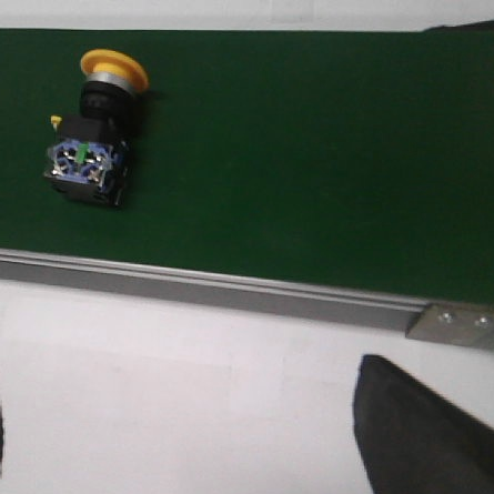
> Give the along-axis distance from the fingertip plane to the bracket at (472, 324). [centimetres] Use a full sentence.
Depth-wise, along the approach, the bracket at (472, 324) lies in front of the fingers by 12.9 cm.
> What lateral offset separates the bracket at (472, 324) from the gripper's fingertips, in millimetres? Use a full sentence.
The horizontal offset in the image from the tool tip to the bracket at (472, 324) is 137 mm right.
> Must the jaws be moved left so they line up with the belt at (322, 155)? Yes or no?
no
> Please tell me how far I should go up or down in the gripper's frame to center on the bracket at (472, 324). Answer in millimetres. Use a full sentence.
The gripper's vertical error to the bracket at (472, 324), expressed in its own frame, is 50 mm down.
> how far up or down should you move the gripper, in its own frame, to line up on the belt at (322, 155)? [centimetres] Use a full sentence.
For the arm to point straight at the belt at (322, 155), its up/down shift in the gripper's own frame is 2.0 cm up.
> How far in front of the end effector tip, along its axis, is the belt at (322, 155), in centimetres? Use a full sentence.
Along the gripper's pointing direction, the belt at (322, 155) lies ahead of the fingertips by 18.0 cm.
